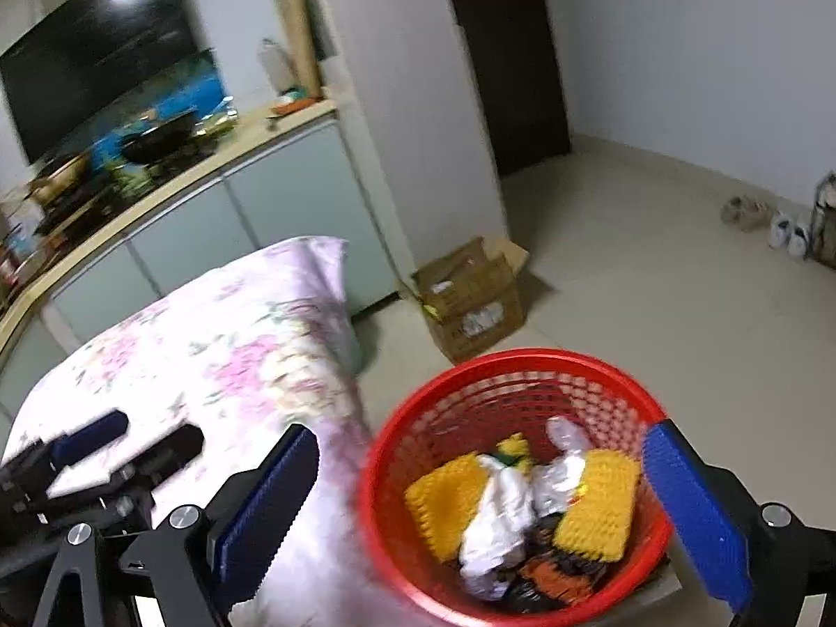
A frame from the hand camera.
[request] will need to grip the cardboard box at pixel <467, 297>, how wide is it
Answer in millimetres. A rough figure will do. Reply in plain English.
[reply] The width of the cardboard box at pixel <467, 297> is 296 mm.
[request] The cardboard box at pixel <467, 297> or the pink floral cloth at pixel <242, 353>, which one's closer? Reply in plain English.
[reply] Checking the pink floral cloth at pixel <242, 353> against the cardboard box at pixel <467, 297>, the one with less depth is the pink floral cloth.
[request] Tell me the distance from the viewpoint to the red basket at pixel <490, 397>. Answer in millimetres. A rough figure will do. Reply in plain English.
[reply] The red basket at pixel <490, 397> sits 342 mm from the camera.
